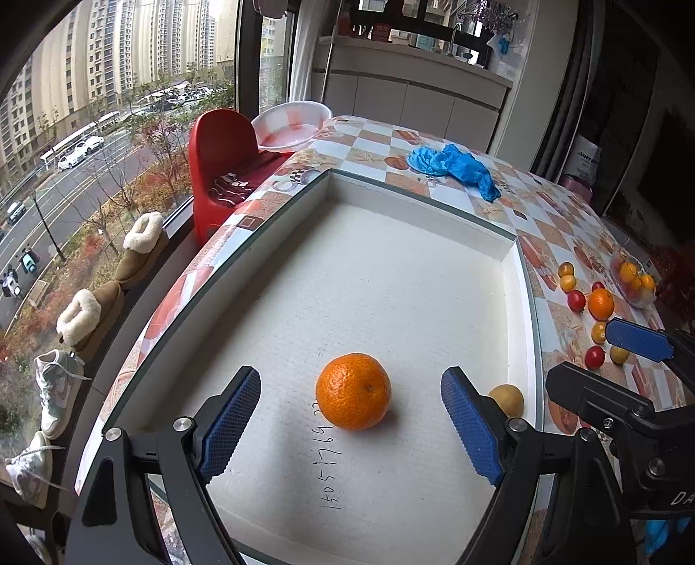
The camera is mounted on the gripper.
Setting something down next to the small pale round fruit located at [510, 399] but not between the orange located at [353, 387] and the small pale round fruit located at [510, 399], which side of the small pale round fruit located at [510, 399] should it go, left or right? Right
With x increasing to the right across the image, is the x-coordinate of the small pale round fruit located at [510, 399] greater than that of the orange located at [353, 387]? Yes
